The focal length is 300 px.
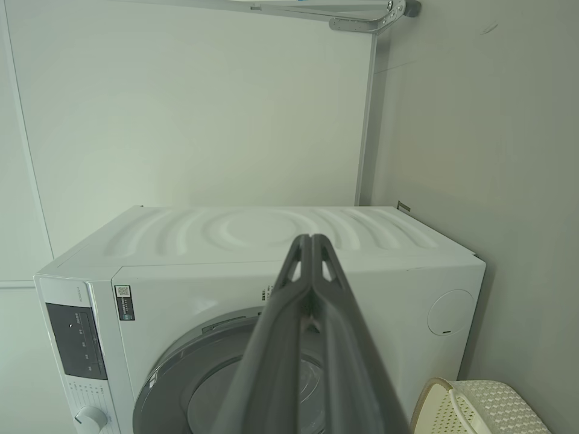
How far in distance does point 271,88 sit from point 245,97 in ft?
0.318

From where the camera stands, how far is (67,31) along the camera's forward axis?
0.955 meters

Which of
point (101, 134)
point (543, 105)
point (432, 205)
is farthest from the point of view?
point (101, 134)

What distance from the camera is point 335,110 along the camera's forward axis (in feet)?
3.588

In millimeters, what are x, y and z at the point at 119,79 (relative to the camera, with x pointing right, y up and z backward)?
(-553, 444, -1003)

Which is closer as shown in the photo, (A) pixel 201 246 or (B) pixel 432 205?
(A) pixel 201 246

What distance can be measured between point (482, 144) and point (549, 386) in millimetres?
474

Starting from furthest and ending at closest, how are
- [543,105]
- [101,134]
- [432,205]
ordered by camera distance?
[101,134]
[432,205]
[543,105]

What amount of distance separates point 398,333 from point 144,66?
1.085m

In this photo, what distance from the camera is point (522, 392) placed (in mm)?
474

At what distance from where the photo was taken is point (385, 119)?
1.136m

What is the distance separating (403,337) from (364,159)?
0.758m

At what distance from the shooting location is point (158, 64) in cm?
101.0

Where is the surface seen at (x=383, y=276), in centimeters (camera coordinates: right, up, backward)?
(17.2, -11.0, -53.2)

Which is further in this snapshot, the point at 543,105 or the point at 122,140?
the point at 122,140

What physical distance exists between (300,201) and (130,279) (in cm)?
72.4

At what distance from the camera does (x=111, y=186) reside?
3.518 feet

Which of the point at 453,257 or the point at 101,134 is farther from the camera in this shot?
the point at 101,134

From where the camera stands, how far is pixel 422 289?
548 mm

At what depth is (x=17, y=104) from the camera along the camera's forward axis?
3.218 ft

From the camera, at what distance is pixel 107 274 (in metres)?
0.532

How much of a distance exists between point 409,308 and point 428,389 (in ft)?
0.548

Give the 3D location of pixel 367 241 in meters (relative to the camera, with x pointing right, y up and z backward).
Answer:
(0.175, -0.055, -0.658)
